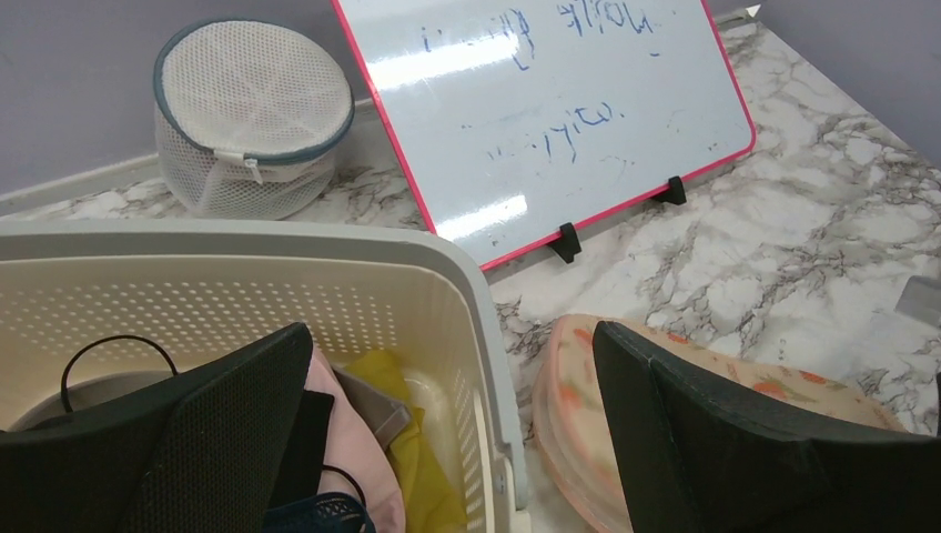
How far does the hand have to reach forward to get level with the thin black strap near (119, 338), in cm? 9.2 cm.
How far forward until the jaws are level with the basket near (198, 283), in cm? 10.2 cm.
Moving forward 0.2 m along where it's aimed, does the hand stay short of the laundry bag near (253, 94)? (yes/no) Yes.
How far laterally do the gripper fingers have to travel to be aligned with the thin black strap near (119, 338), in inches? 9.1 in left.
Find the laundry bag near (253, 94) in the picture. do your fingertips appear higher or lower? Lower.
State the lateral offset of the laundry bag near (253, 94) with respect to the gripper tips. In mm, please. 187 mm left.
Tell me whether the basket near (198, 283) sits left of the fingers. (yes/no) Yes.
